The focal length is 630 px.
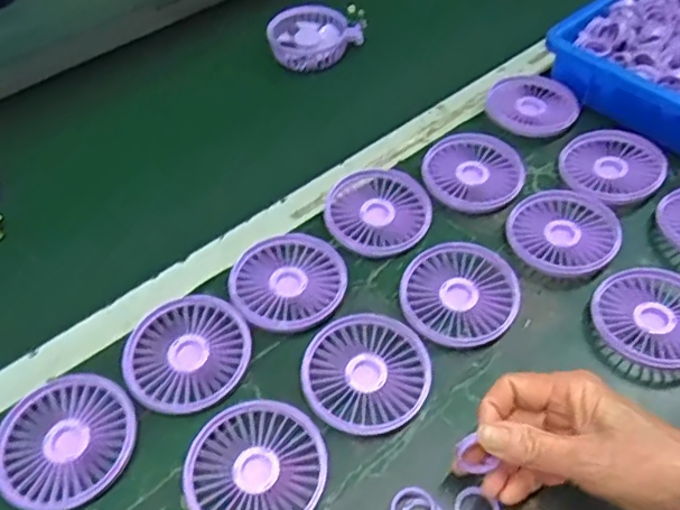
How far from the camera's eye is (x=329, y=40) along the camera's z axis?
724 mm

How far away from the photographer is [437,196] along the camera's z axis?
1.792 ft

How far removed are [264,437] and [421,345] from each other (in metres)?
0.127

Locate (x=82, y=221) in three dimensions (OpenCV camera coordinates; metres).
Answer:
(-0.397, -0.051, 0.994)

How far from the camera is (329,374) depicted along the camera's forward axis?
44.3 centimetres

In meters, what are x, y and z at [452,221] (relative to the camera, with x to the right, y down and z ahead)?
(0.097, -0.029, 0.541)

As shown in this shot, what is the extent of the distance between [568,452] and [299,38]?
0.562 m

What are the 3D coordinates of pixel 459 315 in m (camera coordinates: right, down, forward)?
(0.090, 0.046, 0.470)

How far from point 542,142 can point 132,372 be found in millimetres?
414

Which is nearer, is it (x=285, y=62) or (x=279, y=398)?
(x=279, y=398)

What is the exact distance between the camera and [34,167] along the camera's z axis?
93.9 centimetres

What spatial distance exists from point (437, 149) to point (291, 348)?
0.764 feet

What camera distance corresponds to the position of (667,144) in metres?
0.564

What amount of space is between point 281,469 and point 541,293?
0.793ft

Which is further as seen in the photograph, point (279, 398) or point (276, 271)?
point (276, 271)

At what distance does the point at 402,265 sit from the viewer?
51.7 cm

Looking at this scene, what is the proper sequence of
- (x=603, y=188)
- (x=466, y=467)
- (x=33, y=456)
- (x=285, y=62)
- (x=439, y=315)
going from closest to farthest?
(x=466, y=467) → (x=33, y=456) → (x=439, y=315) → (x=603, y=188) → (x=285, y=62)

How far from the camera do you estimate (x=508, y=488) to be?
1.205ft

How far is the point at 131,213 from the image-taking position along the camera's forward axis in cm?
105.5

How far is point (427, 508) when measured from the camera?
391 millimetres

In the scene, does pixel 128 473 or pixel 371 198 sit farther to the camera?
pixel 371 198

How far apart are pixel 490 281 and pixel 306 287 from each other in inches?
5.59

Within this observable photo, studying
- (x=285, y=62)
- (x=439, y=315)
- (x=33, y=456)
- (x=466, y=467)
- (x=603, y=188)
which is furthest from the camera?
(x=285, y=62)
